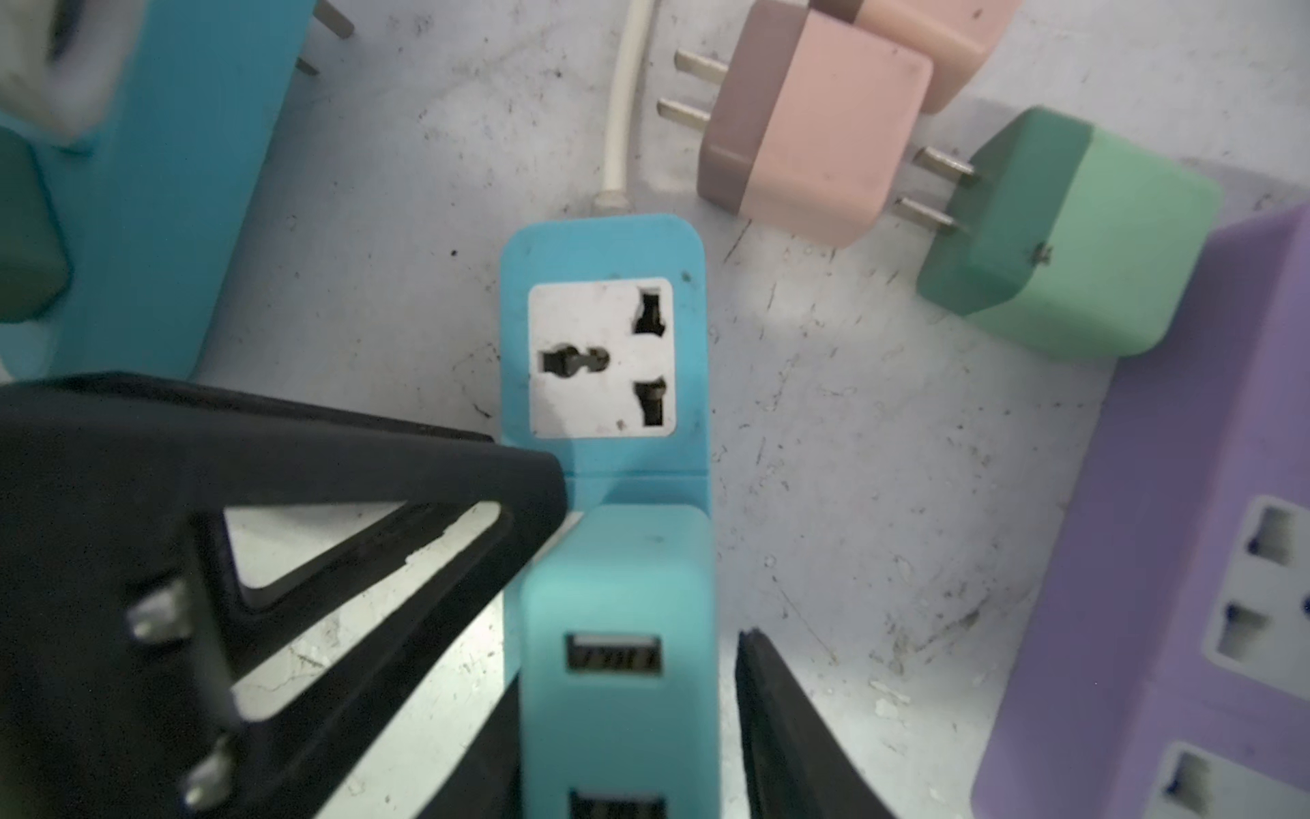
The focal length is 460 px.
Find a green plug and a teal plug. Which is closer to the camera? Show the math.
Green plug: at (1075, 223), depth ≈ 10.1 cm
Teal plug: at (621, 652), depth ≈ 5.8 cm
Depths: 5.8 < 10.1
Answer: teal plug
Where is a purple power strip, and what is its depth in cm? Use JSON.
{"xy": [1116, 689], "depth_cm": 9.8}
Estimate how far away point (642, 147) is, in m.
0.14
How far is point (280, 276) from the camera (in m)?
0.15
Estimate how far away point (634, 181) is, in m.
0.14
